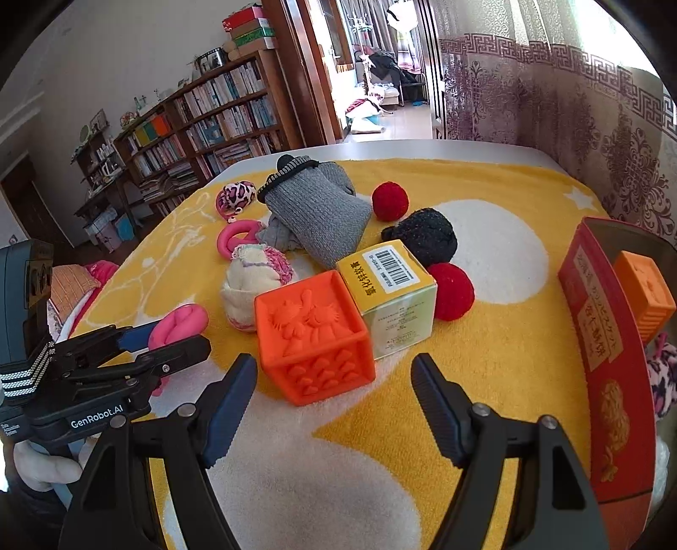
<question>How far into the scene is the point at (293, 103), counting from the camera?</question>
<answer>roughly 133.1cm</answer>
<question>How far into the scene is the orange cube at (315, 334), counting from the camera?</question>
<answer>roughly 12.6cm</answer>
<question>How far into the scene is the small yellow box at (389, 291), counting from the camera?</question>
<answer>roughly 12.9cm</answer>
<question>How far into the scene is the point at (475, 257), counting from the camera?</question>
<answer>roughly 20.3cm</answer>
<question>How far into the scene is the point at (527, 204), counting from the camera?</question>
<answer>roughly 24.0cm</answer>
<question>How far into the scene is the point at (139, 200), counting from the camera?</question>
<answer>roughly 198.2cm</answer>
